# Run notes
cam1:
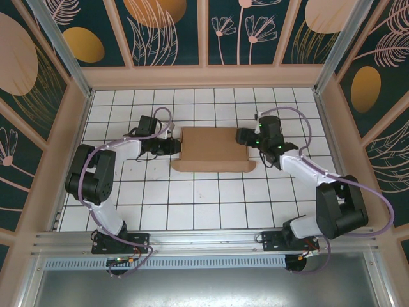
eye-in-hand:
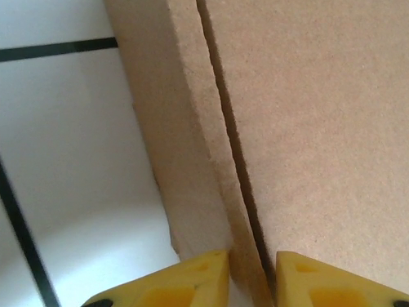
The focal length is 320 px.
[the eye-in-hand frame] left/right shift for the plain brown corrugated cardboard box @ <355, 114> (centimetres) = right: 4
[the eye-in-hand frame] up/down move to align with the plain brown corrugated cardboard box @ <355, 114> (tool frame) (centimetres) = up: 3
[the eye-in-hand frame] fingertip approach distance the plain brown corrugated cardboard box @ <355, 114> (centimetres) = 5
